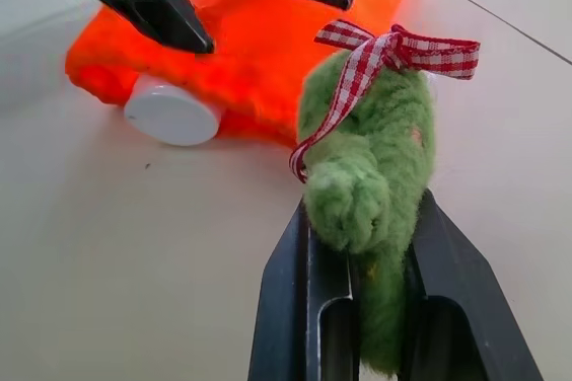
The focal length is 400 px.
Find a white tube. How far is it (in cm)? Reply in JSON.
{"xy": [173, 110], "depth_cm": 17.7}
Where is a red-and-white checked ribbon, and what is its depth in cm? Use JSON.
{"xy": [401, 50], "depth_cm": 8.9}
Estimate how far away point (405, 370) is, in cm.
6.4
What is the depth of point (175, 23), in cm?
12.9
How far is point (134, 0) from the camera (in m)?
0.128
